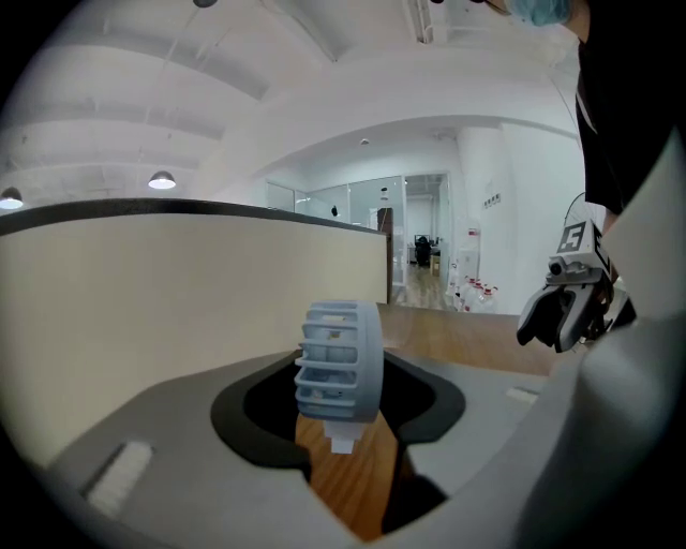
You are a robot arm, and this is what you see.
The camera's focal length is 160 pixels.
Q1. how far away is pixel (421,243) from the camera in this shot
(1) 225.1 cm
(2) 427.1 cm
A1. (2) 427.1 cm

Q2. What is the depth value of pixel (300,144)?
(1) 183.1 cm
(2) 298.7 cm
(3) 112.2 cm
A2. (1) 183.1 cm

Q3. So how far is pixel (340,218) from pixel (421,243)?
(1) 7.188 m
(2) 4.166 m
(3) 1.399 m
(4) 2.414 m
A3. (4) 2.414 m

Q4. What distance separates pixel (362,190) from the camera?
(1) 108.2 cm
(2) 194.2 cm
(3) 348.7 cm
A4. (3) 348.7 cm

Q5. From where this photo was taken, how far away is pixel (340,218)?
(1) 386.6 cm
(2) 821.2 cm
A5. (1) 386.6 cm

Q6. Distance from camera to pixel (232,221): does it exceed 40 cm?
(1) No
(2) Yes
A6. (1) No

